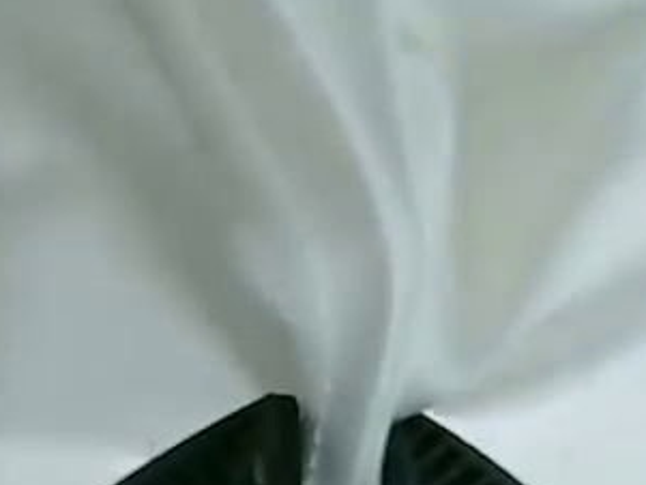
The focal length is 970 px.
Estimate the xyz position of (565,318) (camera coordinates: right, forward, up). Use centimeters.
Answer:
(3.5, 13.7, -1.1)

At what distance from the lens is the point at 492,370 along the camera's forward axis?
14.0 cm

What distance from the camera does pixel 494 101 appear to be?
126 millimetres

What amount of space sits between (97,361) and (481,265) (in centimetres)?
6.0

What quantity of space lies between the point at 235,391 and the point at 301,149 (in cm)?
4.1

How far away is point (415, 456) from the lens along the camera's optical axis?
0.393 feet

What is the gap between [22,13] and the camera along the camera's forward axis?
127 mm

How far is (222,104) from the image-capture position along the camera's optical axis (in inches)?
5.03

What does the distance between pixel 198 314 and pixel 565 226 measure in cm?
5.4

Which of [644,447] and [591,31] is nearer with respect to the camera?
[591,31]

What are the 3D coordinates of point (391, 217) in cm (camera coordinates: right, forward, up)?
(0.9, 13.0, 0.3)

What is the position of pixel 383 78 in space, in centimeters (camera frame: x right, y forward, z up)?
(0.8, 12.5, 2.1)

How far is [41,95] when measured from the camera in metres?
0.13

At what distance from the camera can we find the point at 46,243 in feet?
0.46

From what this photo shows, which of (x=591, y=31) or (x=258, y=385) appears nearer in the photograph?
(x=591, y=31)

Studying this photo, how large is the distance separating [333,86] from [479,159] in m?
0.02

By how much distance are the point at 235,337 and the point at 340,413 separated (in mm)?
19

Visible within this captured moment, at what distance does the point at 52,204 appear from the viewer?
13.7cm

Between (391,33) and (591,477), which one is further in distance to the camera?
(591,477)

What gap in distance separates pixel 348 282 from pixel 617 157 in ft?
0.13

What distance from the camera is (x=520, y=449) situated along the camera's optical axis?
147mm
